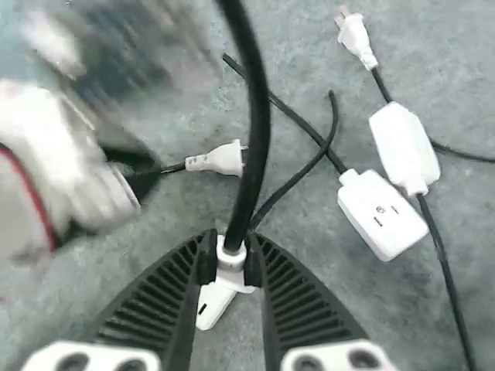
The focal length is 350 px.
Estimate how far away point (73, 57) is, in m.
0.101
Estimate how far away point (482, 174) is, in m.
0.225
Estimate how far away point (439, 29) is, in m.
0.265
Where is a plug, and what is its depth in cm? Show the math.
Location: (389, 224)
Edges: (347, 171), (407, 248)
Size in the image = sqrt((407 - 347)**2 + (248 - 171)**2) = 98 px
Physical size ~ 5.7 cm
Distance from the camera = focal length * physical size / size in the image = 350 * 5.7 / 98 = 20.4 cm
